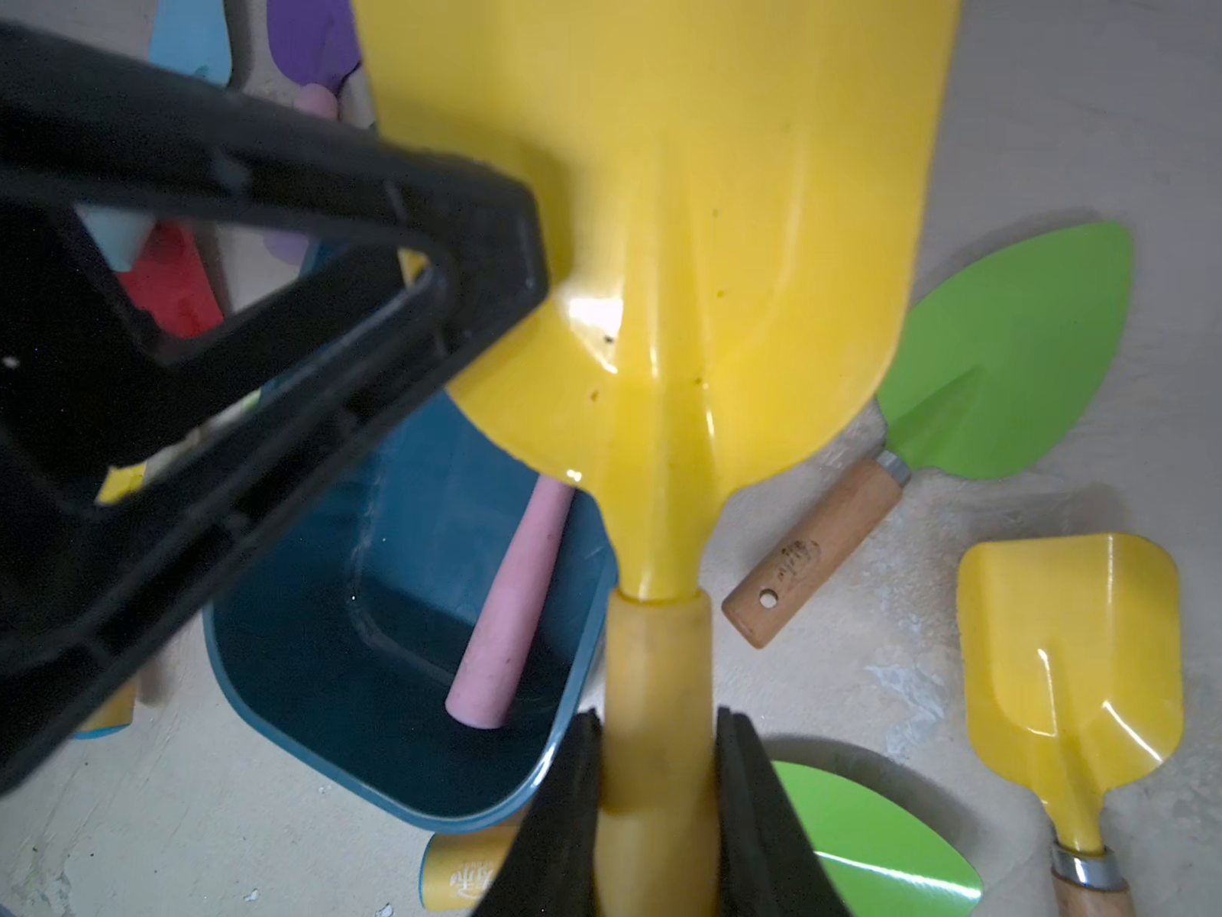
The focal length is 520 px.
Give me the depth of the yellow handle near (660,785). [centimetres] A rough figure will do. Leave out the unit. 8
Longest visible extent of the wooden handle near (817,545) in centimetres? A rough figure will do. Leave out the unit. 8
